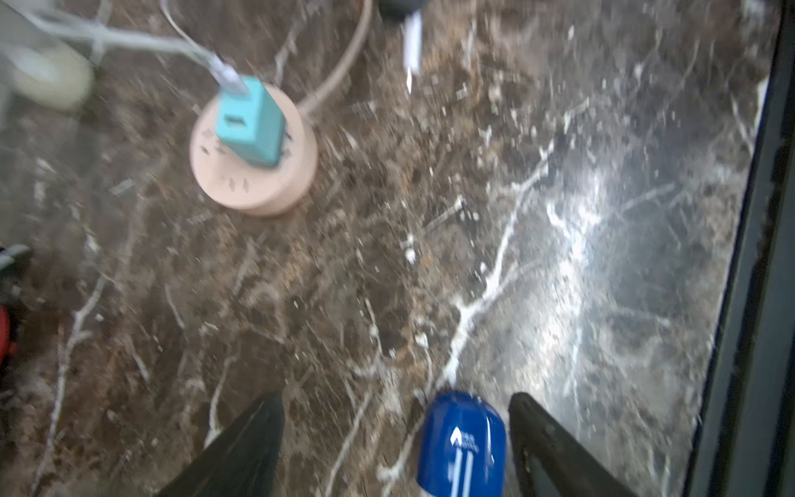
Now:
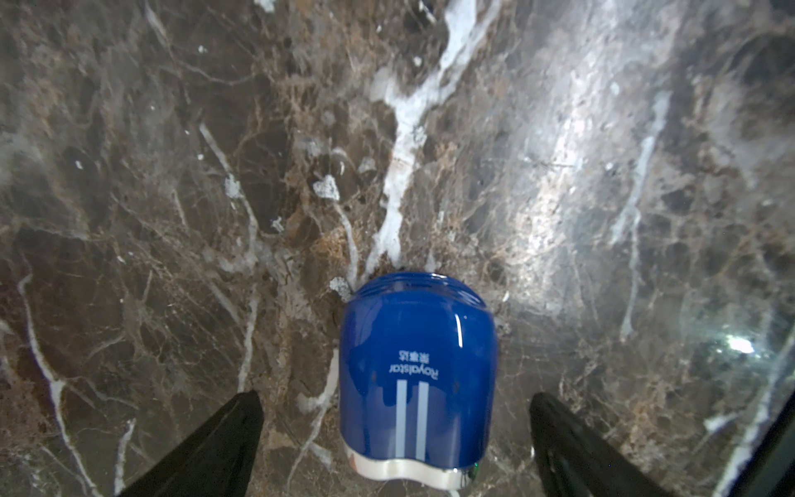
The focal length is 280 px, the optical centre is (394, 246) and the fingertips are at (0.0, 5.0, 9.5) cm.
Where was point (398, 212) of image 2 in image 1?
[457, 359]
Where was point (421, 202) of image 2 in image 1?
[469, 356]
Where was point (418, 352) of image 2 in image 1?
[469, 434]
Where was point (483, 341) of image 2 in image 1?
[501, 436]
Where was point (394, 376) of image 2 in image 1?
[455, 448]
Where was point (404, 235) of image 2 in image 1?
[458, 371]
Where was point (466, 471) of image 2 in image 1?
out of view
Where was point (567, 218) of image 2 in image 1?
[540, 376]
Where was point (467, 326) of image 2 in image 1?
[493, 426]
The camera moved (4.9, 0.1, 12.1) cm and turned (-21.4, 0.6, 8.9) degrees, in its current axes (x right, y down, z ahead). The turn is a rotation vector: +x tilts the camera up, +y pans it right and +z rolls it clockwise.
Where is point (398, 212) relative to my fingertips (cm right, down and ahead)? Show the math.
In image 1: (457, 359)
Lens distortion: small
With the camera's turn undone = (457, 359) rotated by (21.4, -0.6, -8.9) degrees = (458, 239)
Shift in x = 458 - 398 = 60 px
Pixels from centre = 458 - 394 = 64 px
Depth = (focal length * move right - pixels from centre * move ahead) / shift = (280 * 4.9 - 64 * 12.1) / 60 = (1372 - 774.4) / 60 = 597.6 / 60 = 10.0 cm
Right of the camera = (x - centre x) * depth / focal length = (398 - 394) * 10.0 / 280 = 0.1 cm
Down from the camera = (y - centre y) * depth / focal length = (212 - 246) * 10.0 / 280 = -1.2 cm
Offset = (right, down, depth) - fingertips = (0.1, -1.2, 10.0) - (0.0, 5.0, 9.5) = (0.1, -6.2, 0.5) cm
Between the fingers? no
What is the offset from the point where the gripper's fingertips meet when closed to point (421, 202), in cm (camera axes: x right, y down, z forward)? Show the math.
In image 1: (469, 356)
Lens distortion: small
With the camera's turn undone = (469, 356) rotated by (21.4, -0.6, -8.9) degrees = (468, 235)
Shift in x = 468 - 421 = 47 px
Pixels from centre = 468 - 394 = 74 px
Depth = (focal length * move right - pixels from centre * move ahead) / shift = (280 * 4.9 - 74 * 12.1) / 47 = (1372 - 895.4) / 47 = 476.6 / 47 = 10.1 cm
Right of the camera = (x - centre x) * depth / focal length = (421 - 394) * 10.1 / 280 = 1.0 cm
Down from the camera = (y - centre y) * depth / focal length = (202 - 246) * 10.1 / 280 = -1.6 cm
Offset = (right, down, depth) - fingertips = (1.0, -1.6, 10.1) - (0.0, 5.0, 9.5) = (1.0, -6.6, 0.6) cm
Between the fingers? no
